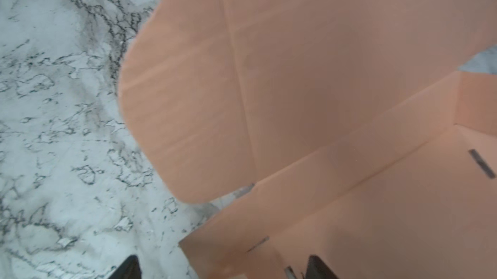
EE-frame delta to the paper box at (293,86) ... Right 0.9 inches, up 2.5 inches, forward 1.0 inches
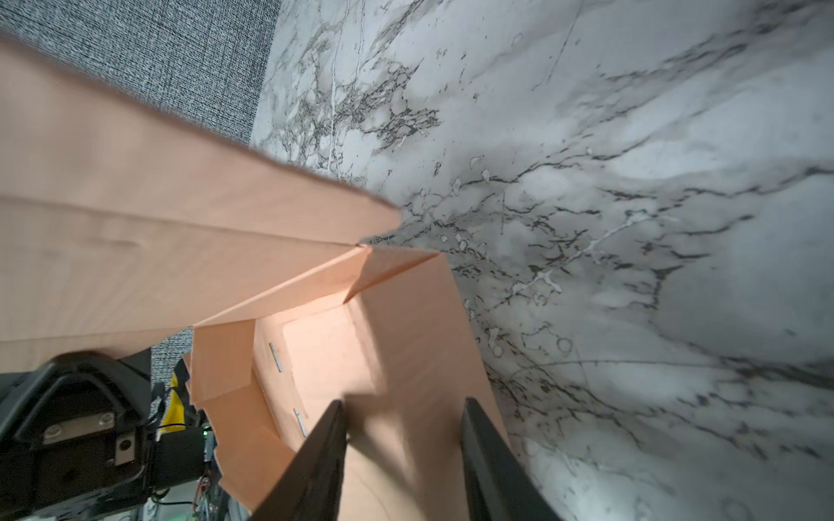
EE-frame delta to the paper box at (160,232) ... Left 1.7 inches, up 2.7 inches, back 0.6 inches
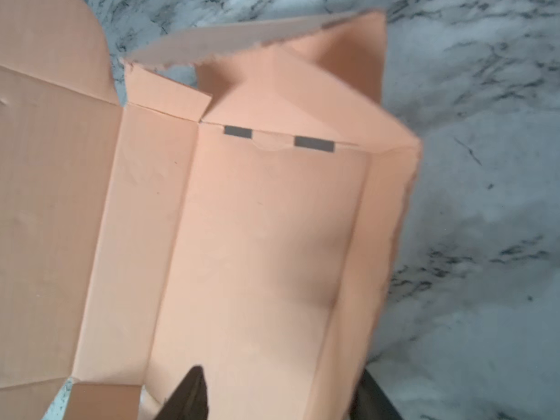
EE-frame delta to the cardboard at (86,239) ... Left 3.5 inches, up 0.7 inches, forward 2.2 inches
